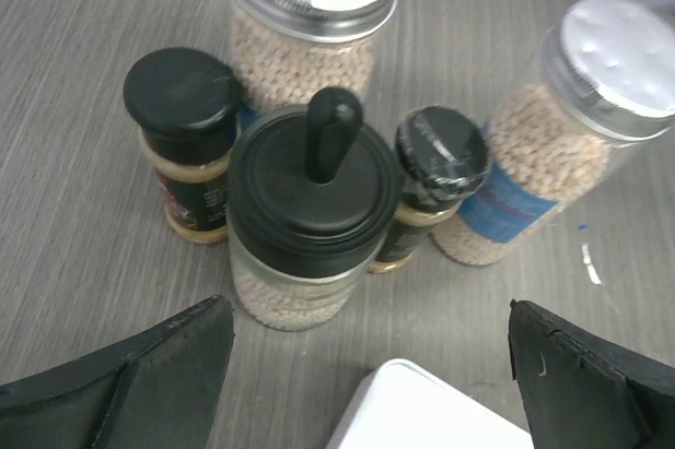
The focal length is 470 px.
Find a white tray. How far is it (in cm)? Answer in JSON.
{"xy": [418, 444], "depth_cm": 21.0}
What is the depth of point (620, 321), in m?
0.305
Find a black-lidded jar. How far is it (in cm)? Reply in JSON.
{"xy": [313, 220], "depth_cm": 15.9}
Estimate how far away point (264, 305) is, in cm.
22.1
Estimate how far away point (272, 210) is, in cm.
15.7
